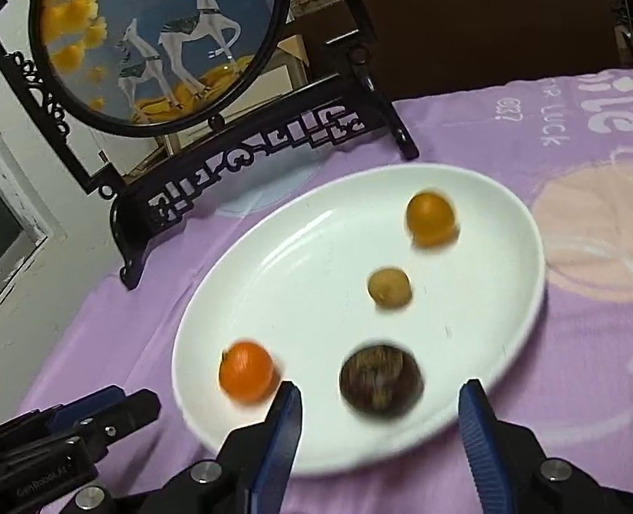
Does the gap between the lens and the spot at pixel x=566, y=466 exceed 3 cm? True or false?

true

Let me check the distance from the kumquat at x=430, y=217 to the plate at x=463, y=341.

9.5 cm

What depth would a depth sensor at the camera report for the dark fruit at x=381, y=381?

19.3 cm

